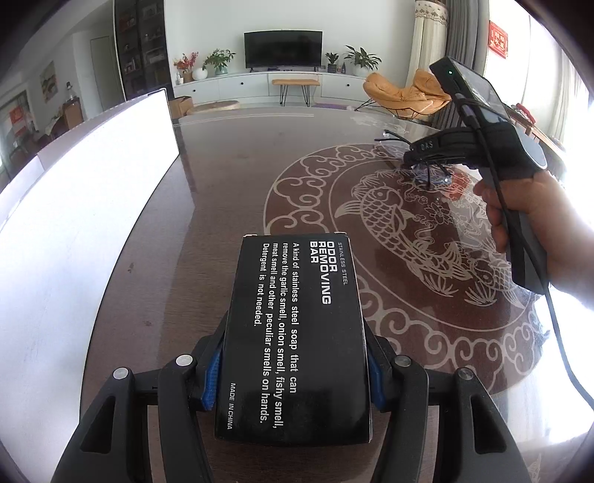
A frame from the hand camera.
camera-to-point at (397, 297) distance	12.9 centimeters.
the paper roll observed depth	Not visible.
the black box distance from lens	8.9 centimeters.
